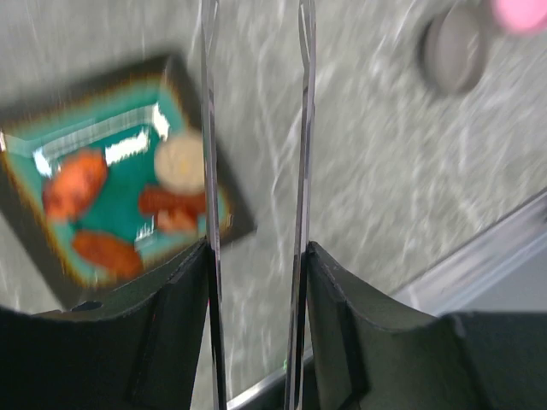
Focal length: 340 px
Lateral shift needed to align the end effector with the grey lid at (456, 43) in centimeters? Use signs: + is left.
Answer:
-24.0
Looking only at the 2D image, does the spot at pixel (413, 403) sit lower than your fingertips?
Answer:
yes
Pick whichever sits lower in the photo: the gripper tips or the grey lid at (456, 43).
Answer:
the gripper tips
